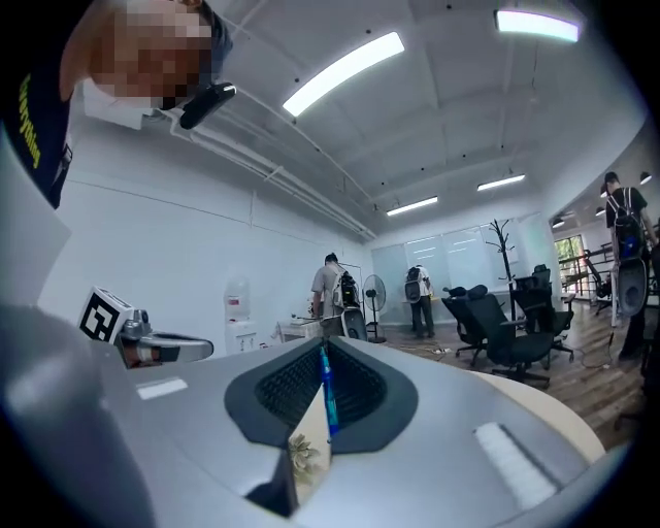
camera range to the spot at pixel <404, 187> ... 348.8 cm.
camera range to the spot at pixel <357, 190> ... 396.2 cm.
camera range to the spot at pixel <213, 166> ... 169.6 cm.
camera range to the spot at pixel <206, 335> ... 136.8 cm.
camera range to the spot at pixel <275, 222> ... 245.7 cm.
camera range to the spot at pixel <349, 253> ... 419.3 cm.
